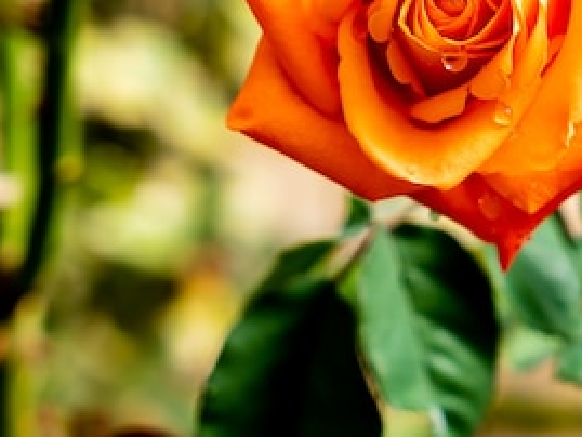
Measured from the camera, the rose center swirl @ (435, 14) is 38 centimeters away.
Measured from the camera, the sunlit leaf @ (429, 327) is 42 centimeters away.
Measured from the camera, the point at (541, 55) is 37 centimeters away.
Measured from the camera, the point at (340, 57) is 38 centimeters away.
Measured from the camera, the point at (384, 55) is 38 centimeters away.
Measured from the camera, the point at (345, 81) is 37 centimeters away.
